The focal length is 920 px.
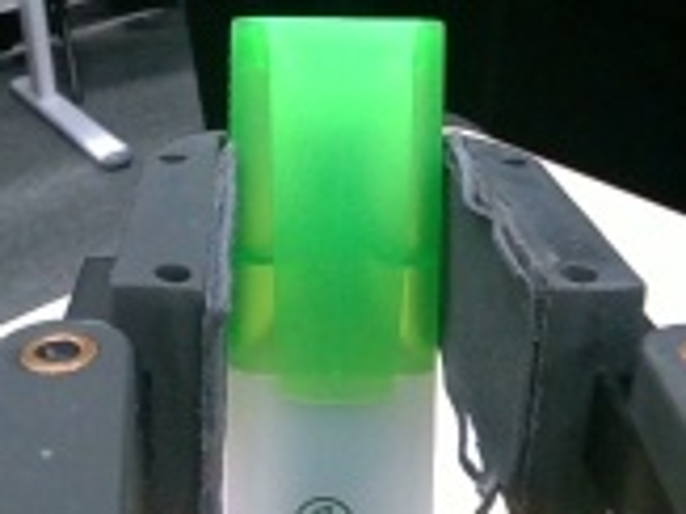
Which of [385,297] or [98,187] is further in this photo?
[98,187]

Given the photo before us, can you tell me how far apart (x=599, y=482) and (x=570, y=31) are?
1121 millimetres

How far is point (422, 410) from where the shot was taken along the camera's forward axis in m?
0.106

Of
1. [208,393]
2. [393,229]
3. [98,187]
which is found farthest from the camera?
[98,187]

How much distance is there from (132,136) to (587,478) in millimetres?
2067

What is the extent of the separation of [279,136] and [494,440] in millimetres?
37

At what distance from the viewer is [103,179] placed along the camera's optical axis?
1893 millimetres

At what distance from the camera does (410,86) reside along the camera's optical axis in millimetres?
98

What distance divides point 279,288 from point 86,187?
6.084 feet

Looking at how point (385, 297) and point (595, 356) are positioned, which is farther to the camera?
point (385, 297)

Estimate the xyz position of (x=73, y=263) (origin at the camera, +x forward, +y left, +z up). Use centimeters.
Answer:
(164.0, 49.4, -1.1)

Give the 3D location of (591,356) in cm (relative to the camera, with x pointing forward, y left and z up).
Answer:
(8.0, -2.0, -0.8)

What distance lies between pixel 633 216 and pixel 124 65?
2085mm

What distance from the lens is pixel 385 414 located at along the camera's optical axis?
10.4 cm

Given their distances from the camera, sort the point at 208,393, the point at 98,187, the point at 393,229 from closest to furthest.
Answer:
the point at 208,393
the point at 393,229
the point at 98,187

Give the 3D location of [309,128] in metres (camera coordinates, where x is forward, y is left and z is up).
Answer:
(0.097, 0.004, 0.014)

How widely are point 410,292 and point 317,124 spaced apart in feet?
0.068

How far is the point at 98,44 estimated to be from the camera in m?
2.542

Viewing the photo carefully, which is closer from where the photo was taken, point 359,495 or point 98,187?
point 359,495

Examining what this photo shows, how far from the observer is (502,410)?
0.087 m

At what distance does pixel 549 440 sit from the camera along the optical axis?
0.270ft

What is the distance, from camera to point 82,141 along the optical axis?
1.962m

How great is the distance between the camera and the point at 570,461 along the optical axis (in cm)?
8.3
